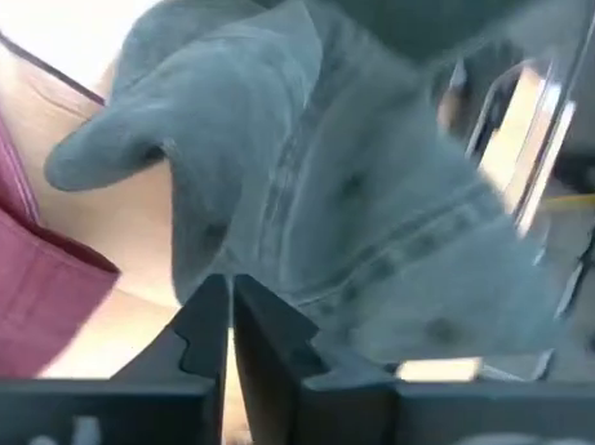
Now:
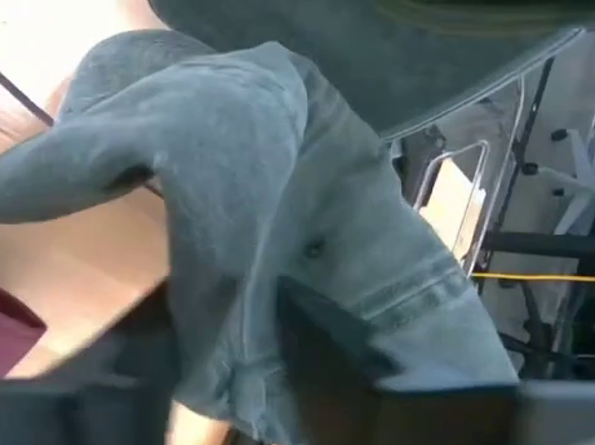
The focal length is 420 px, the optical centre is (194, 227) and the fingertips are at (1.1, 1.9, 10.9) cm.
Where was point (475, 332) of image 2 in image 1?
[508, 251]
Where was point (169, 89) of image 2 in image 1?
[188, 70]
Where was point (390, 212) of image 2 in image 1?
[423, 146]
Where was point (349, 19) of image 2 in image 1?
out of view
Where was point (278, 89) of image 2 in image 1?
[280, 61]
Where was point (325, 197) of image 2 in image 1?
[363, 137]
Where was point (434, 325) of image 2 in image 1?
[465, 246]
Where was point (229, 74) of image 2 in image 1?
[238, 49]
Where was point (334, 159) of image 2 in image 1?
[368, 100]
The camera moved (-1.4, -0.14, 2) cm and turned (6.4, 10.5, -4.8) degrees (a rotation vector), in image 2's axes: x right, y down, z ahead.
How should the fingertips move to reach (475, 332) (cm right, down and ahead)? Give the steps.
Match in image 1: (508, 251)
Lens distortion: small
Without the rotation = (508, 251) rotated by (-6.4, -10.5, 4.8) degrees = (400, 314)
Shift in x = 400 - 475 = -75 px
Pixels from centre = 400 - 194 = 206 px
Depth = (focal length * move right - pixels from centre * move ahead) / shift = (420 * (-1.4) - 206 * 2) / (-75) = (-588 - 412) / (-75) = -1000 / (-75) = 13.3 cm
Right of the camera = (x - centre x) * depth / focal length = (475 - 194) * 13.3 / 420 = 8.9 cm
Down from the camera = (y - centre y) * depth / focal length = (332 - 227) * 13.3 / 420 = 3.3 cm
Offset = (right, down, depth) - fingertips = (8.9, 3.3, 13.3) - (1.1, 1.9, 10.9) = (7.8, 1.4, 2.4) cm
Between the fingers? no
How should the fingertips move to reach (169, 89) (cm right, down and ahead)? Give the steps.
Match in image 1: (188, 70)
Lens distortion: small
Without the rotation = (188, 70) rotated by (-6.4, -10.5, 4.8) degrees = (123, 116)
Shift in x = 123 - 169 = -46 px
Pixels from centre = 123 - 194 = -71 px
Depth = (focal length * move right - pixels from centre * move ahead) / shift = (420 * (-1.4) - (-71) * 2) / (-46) = (-588 - (-142)) / (-46) = -446 / (-46) = 9.7 cm
Right of the camera = (x - centre x) * depth / focal length = (169 - 194) * 9.7 / 420 = -0.6 cm
Down from the camera = (y - centre y) * depth / focal length = (89 - 227) * 9.7 / 420 = -3.2 cm
Offset = (right, down, depth) - fingertips = (-0.6, -3.2, 9.7) - (1.1, 1.9, 10.9) = (-1.7, -5.1, -1.2) cm
Between the fingers? no
